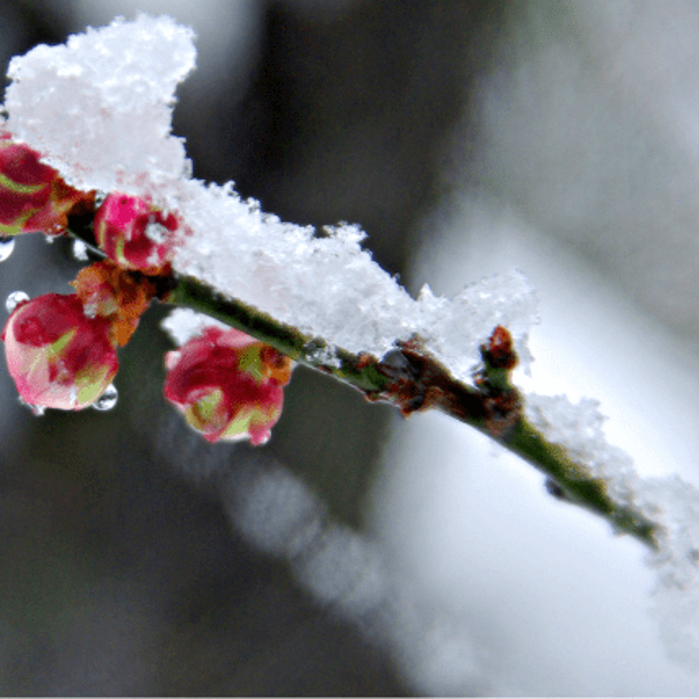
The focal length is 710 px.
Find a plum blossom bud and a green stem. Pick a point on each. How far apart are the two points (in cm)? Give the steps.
Plum blossom bud: pixel (227, 384), depth ~ 4.6 cm
Green stem: pixel (420, 392), depth ~ 3.9 cm
Gap across the image ~ 1.1 cm
Depth gap = 4.6 - 3.9 = 0.7 cm
Distance = sqrt(gap across the image**2 + depth gap**2) = sqrt(1.1**2 + 0.7**2) = 1.3 cm
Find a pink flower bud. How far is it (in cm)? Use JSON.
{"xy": [18, 193], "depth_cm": 3.7}
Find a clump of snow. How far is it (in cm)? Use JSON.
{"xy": [227, 231], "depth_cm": 3.8}
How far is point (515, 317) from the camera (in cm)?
4.1
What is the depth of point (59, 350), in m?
0.04
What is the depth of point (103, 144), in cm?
3.5
